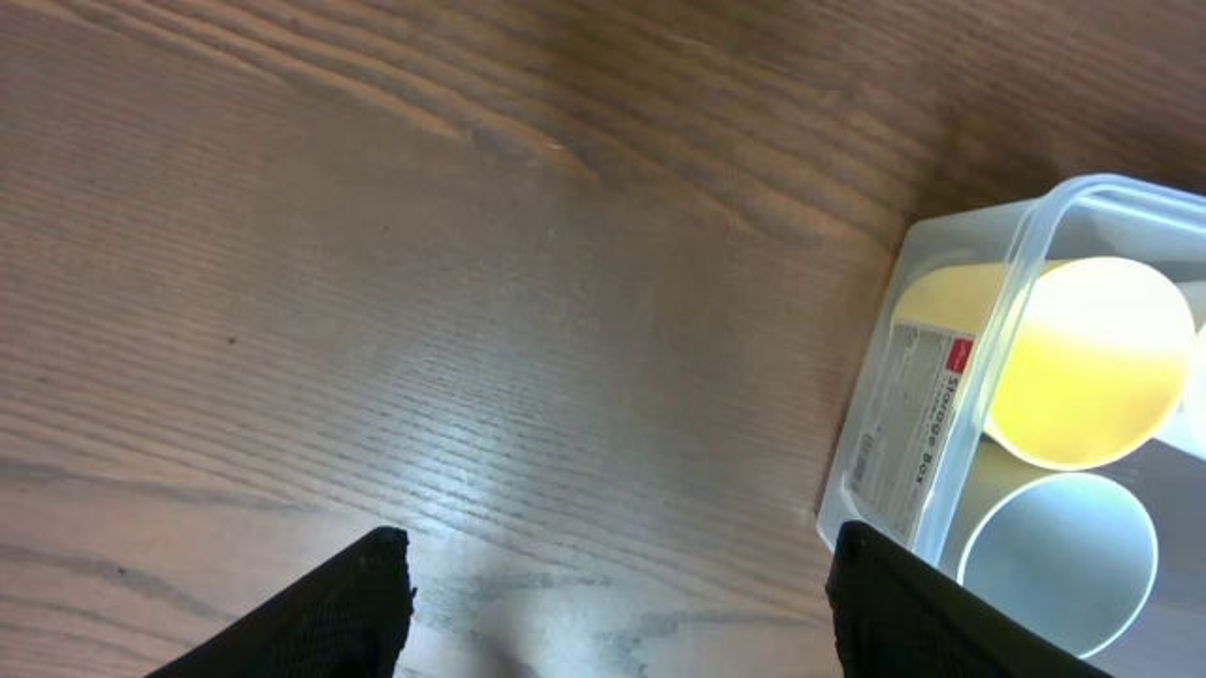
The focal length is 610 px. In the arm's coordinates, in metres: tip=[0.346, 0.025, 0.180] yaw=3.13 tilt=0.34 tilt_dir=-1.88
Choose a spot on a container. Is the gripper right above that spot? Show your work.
Container: pixel (1107, 215)
Spot straight below the gripper: (563, 357)
Gap right in the picture ≈ 0.177 m
Gap up in the picture ≈ 0.063 m
Picture right, in the arm's axes = (cos(yaw), sin(yaw)) = (cos(3.13), sin(3.13)) = (-1.000, 0.012)
Picture up, in the arm's axes = (-sin(yaw), cos(yaw)) = (-0.012, -1.000)
Move = gap right × picture right + gap up × picture up = 0.177 × (-1.000, 0.012) + 0.063 × (-0.012, -1.000) = (-0.178, -0.061) m
Goal = tip + move = (0.346, 0.025) + (-0.178, -0.061) = (0.168, -0.036) m
Distance to move = √((-0.178)² + (-0.061)²) = 0.188 m
Lined up (within 0.02 m)? 0.188 ≥ 0.02, so no
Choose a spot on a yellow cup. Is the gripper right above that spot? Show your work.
Yellow cup: pixel (1095, 375)
Spot straight below the gripper: (563, 357)
Gap right in the picture ≈ 0.196 m
Gap up in the picture ≈ 0.005 m (measured in the arm's xy plane; from this camera angle, the point appears below the landing spot)
Picture right, in the arm's axes = (cos(yaw), sin(yaw)) = (cos(3.13), sin(3.13)) = (-1.000, 0.012)
Picture up, in the arm's axes = (-sin(yaw), cos(yaw)) = (-0.012, -1.000)
Move = gap right × picture right + gap up × picture up = 0.196 × (-1.000, 0.012) + 0.005 × (-0.012, -1.000) = (-0.196, -0.003) m
Goal = tip + move = (0.346, 0.025) + (-0.196, -0.003) = (0.150, 0.022) m
Distance to move = √((-0.196)² + (-0.003)²) = 0.196 m
Lined up (within 0.02 m)? 0.196 ≥ 0.02, so no
